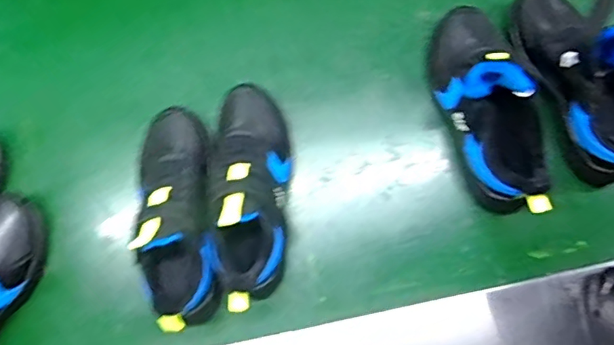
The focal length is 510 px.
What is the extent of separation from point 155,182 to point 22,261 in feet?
0.642

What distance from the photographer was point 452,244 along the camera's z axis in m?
0.648

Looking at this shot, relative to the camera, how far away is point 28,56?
71.6 centimetres

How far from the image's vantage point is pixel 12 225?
626 mm

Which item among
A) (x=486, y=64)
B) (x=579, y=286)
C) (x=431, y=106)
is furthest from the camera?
(x=431, y=106)

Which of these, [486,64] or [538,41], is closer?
[486,64]

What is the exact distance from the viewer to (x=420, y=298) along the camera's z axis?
0.641 m

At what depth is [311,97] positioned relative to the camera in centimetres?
70.5

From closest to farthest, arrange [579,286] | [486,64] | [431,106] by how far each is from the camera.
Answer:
1. [486,64]
2. [579,286]
3. [431,106]

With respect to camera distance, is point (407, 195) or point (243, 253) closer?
point (243, 253)

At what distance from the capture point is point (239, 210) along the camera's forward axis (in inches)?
21.41

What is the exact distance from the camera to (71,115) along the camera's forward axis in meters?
0.709

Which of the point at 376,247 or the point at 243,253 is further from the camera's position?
the point at 376,247

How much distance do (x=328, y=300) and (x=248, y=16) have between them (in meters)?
0.399

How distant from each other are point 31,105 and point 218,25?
0.276 metres

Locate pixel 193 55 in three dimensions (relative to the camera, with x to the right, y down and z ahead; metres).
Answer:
(-0.156, -0.162, 0.710)

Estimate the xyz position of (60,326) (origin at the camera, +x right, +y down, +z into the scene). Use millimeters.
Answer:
(-328, 205, 682)

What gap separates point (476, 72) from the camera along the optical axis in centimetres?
56.2

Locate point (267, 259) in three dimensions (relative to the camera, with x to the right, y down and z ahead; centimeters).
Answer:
(-4.3, 9.5, 56.4)

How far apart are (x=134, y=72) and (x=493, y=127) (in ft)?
1.576

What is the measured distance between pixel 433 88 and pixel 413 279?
245 millimetres

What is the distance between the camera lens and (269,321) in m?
0.660

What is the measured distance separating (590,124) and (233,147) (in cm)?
41.6
